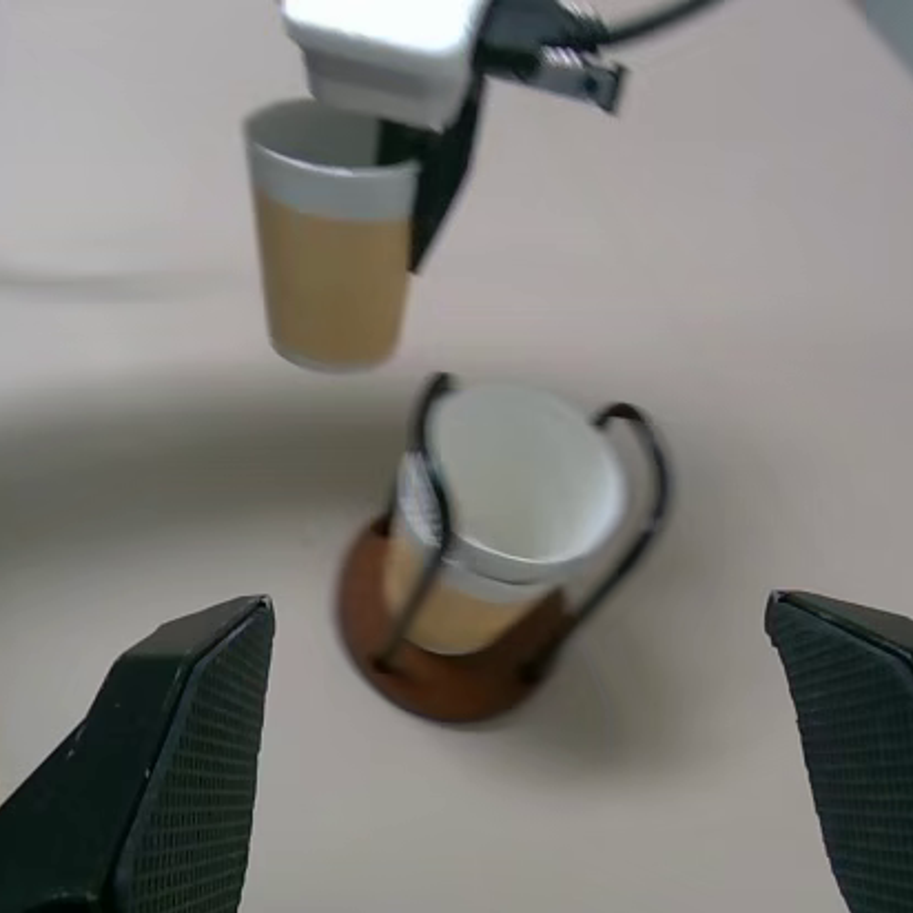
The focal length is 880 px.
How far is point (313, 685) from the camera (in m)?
0.359
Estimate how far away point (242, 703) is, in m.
0.091
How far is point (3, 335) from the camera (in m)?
0.409
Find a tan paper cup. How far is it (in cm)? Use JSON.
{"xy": [331, 209], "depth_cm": 28.4}
